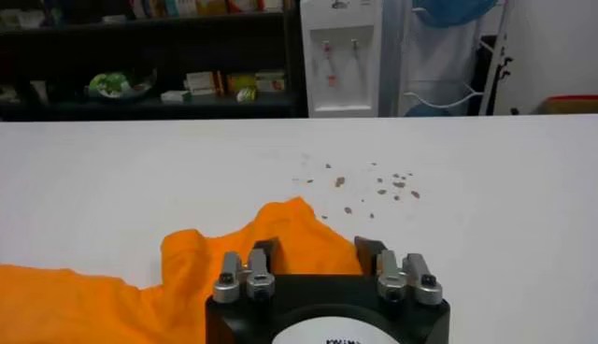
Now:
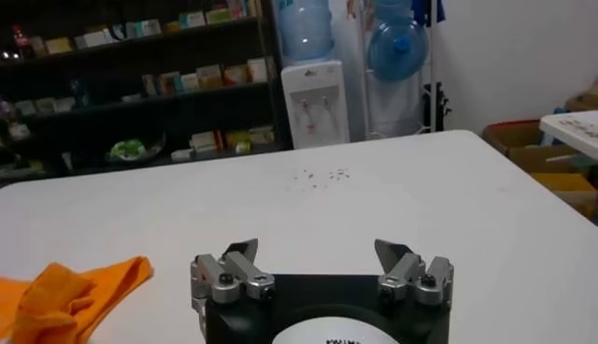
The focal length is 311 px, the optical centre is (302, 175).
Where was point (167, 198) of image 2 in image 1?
[77, 195]
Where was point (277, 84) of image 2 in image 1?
[295, 17]
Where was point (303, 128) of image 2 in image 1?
[321, 79]
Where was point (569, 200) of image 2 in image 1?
out of view
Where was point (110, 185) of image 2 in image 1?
[12, 149]
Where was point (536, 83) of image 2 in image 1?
out of view
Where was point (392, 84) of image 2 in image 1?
[440, 32]
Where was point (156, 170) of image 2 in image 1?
[91, 130]
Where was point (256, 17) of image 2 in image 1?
out of view
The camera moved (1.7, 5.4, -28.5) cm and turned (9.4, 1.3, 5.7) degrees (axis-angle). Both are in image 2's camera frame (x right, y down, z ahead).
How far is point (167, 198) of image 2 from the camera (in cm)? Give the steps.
In image 1: (77, 195)
Lens distortion: small
Corrected for the turn = (77, 195) rotated by (-9.4, -1.3, -5.7) degrees = (65, 272)
Parallax in x = 65 - 167 = -102 px
Pixels from centre = 65 - 302 = -237 px
Depth = (focal length * move right - pixels from centre * move ahead) / parallax = (311 * 1.7 - (-237) * (-28.5)) / (-102) = (528.7 - 6754.5) / (-102) = -6225.8 / (-102) = 61.0 cm
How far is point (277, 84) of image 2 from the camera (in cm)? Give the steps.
In image 1: (295, 17)
Lens distortion: small
Corrected for the turn = (295, 17) rotated by (-9.4, -1.3, -5.7) degrees = (276, 78)
Parallax in y = 78 - 84 = -6 px, too small to triangulate
Estimated depth ~ 179.3 cm
